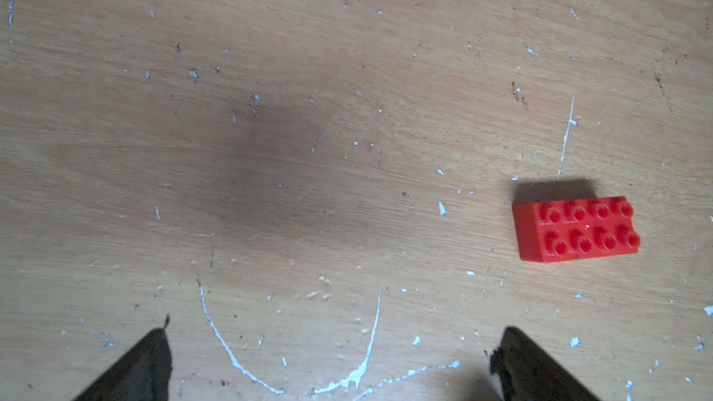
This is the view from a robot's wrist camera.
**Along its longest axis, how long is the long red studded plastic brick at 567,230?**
2.6 inches.

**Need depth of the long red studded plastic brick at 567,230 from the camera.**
7.9 inches.

